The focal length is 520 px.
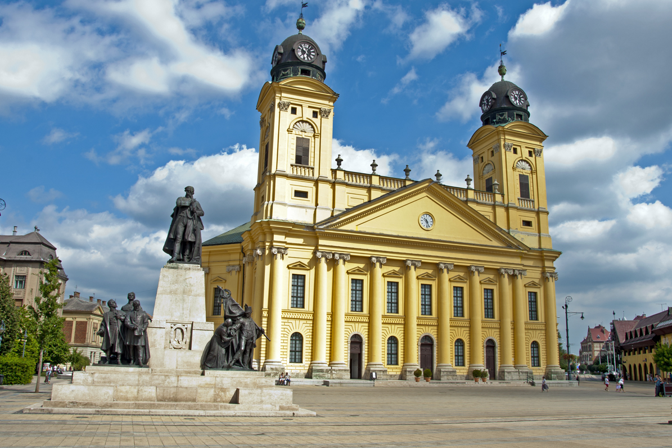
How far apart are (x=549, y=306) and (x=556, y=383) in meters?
6.83

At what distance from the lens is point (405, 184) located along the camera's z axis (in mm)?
45501

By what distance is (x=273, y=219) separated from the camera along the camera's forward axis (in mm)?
39779

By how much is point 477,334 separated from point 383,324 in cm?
843

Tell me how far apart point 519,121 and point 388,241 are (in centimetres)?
1973

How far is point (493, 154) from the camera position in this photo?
51.7m

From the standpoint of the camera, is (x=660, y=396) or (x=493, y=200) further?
(x=493, y=200)

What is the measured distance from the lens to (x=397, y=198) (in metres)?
43.4

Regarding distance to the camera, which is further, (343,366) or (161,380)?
(343,366)

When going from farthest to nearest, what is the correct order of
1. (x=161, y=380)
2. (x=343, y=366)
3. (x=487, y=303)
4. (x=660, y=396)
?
1. (x=487, y=303)
2. (x=343, y=366)
3. (x=660, y=396)
4. (x=161, y=380)

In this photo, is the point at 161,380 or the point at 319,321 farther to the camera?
the point at 319,321

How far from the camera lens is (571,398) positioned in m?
28.7

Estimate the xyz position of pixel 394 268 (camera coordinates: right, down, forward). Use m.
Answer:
(4.76, 3.62, 42.75)

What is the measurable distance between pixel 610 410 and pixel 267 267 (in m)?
24.9

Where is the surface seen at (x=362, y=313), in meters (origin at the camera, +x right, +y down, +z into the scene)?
(2.07, 7.00, 41.10)

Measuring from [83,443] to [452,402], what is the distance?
717 inches

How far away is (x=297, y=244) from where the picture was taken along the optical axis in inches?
1588

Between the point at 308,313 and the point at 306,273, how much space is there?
10.1ft

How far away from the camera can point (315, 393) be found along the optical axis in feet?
88.1

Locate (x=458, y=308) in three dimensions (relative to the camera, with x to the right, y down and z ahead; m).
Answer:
(10.42, 7.17, 44.63)

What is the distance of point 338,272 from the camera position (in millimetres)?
40565

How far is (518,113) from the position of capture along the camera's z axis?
52.9 m

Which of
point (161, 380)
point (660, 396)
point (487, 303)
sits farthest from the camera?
point (487, 303)
